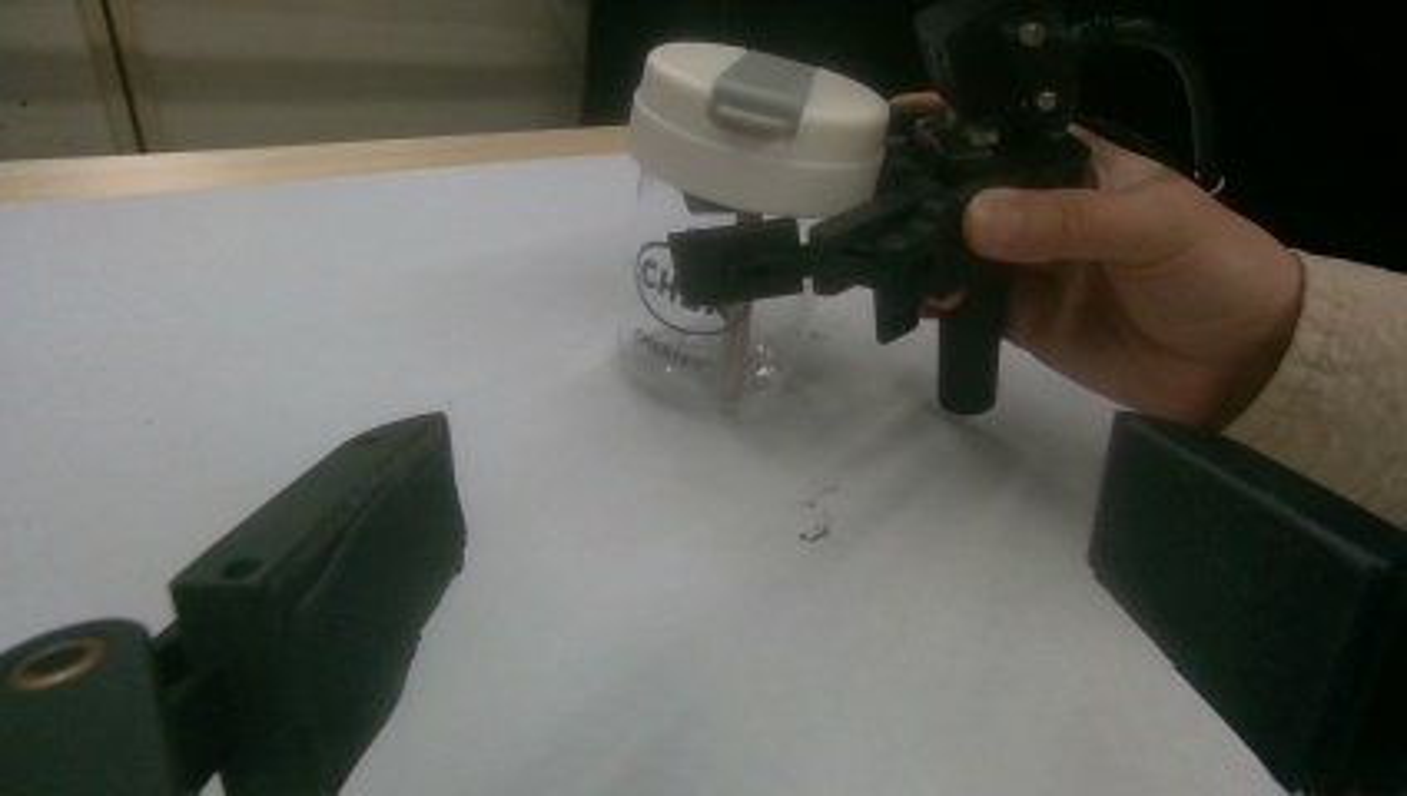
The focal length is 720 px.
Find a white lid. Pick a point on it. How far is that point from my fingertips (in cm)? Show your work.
Where the fingertips would meet: pixel (764, 446), depth ≈ 11.4 cm
White lid: pixel (754, 124), depth ≈ 19.7 cm
Ahead = object depth − fingertip depth = 19.7 − 11.4 = 8.3 cm
Right of the fingertips ≈ 0.4 cm
Down from the fingertips ≈ -8.3 cm
Total distance = √(ahead² + right² + down²) = √(8.3² + 0.4² + (-8.3)²) = 11.7 cm
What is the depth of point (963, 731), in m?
0.189
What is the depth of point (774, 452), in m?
0.267
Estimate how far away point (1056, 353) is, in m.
0.254
